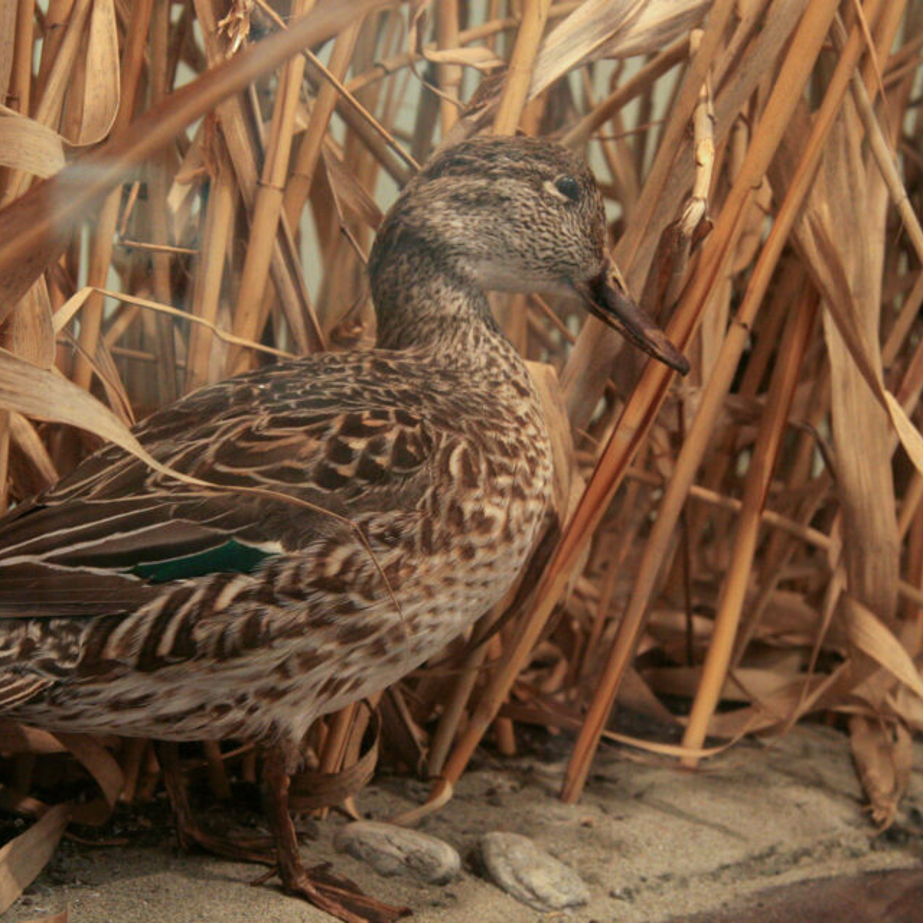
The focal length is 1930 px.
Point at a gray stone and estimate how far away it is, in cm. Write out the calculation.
Location: (400, 851)
Edges: (335, 834), (459, 868)
Apparent size = √((459 − 335)² + (868 − 834)²) = 129 px
True size ≈ 3.2 cm
Distance = focal length × true size ÷ apparent size = 1930 × 3.2 ÷ 129 = 47.9 cm
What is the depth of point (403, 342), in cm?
49.8
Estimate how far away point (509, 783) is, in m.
0.541
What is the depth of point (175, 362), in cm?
49.8
